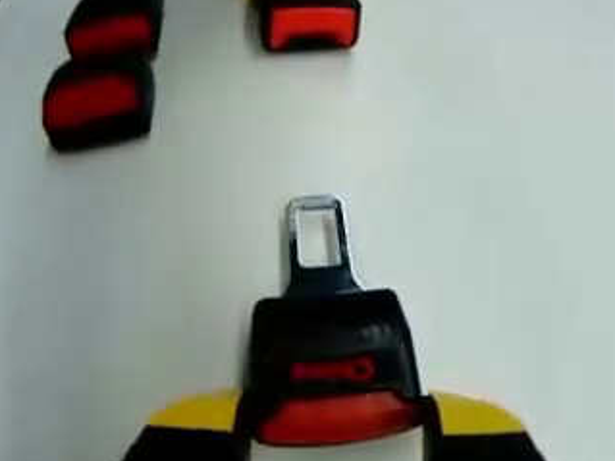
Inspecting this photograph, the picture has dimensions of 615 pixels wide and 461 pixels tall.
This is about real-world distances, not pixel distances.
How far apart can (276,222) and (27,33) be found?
0.749ft

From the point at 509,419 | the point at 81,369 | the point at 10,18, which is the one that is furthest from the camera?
the point at 10,18

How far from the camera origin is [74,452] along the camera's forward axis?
114 mm

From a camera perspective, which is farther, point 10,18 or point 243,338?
point 10,18

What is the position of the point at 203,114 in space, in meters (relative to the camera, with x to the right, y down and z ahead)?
(-0.049, -0.054, 0.181)

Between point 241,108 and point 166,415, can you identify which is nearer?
point 166,415

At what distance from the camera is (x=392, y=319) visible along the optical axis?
0.116 m

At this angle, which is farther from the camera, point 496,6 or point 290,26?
point 496,6

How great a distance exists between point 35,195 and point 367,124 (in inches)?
6.24

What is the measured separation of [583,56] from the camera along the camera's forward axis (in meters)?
0.233

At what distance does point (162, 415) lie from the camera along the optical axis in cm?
8.6

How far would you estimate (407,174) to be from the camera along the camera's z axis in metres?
0.173

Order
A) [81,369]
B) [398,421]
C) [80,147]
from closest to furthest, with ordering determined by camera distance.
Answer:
[398,421], [81,369], [80,147]

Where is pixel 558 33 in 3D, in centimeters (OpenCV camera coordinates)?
(19.1, -14.9, 24.2)

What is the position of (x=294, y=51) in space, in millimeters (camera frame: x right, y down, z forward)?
(-7, -94, 200)

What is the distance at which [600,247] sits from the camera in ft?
0.538

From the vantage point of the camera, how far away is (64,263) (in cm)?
14.5

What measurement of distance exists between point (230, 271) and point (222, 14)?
0.524 feet

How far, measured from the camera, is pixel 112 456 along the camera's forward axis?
11.6 centimetres

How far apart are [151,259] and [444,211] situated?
0.396ft

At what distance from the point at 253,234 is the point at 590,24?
342 millimetres

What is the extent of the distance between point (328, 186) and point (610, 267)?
0.145 m

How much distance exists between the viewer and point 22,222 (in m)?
0.151
